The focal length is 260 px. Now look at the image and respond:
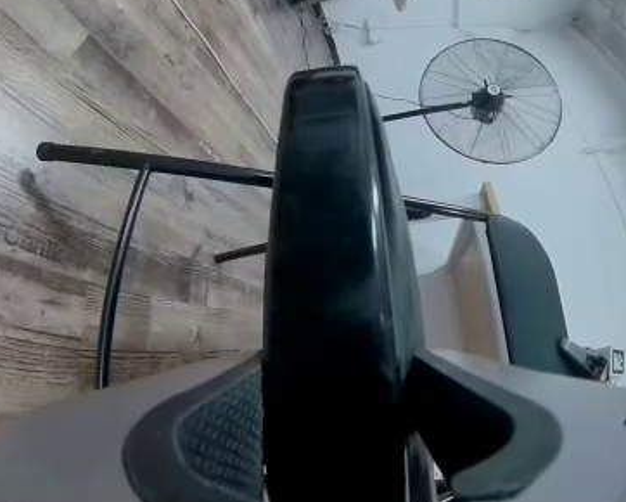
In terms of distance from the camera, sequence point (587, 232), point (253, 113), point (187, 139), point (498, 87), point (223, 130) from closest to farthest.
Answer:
1. point (187, 139)
2. point (223, 130)
3. point (253, 113)
4. point (498, 87)
5. point (587, 232)

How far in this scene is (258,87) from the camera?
90.4 centimetres

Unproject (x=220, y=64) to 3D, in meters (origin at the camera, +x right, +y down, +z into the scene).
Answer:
(-0.301, -0.563, 0.679)

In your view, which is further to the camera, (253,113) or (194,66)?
(253,113)

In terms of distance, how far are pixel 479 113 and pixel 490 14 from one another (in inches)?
84.81

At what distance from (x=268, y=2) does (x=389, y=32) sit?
2031 millimetres

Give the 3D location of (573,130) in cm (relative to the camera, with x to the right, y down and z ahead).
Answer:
(231.0, -105.7, 150.3)

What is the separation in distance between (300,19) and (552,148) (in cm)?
228.6

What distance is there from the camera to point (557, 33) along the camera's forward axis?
1.647 metres

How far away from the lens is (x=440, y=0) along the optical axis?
1795 mm

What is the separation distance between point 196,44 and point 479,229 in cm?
97.9

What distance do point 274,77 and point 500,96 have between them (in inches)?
47.11

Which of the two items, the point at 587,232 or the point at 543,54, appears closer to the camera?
the point at 587,232

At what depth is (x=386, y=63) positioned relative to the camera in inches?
93.75

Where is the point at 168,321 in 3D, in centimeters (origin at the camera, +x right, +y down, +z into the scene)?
(-28.4, 13.9, 48.4)

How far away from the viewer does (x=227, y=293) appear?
67.2cm

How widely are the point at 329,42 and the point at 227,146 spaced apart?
265.5 cm

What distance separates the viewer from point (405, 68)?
7.485 feet

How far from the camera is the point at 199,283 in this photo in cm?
57.9

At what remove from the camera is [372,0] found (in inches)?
76.34

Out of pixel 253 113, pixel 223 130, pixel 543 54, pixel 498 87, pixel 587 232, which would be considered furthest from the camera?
pixel 543 54

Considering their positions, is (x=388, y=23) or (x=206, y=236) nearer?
(x=206, y=236)

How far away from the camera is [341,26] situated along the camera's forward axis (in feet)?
7.382
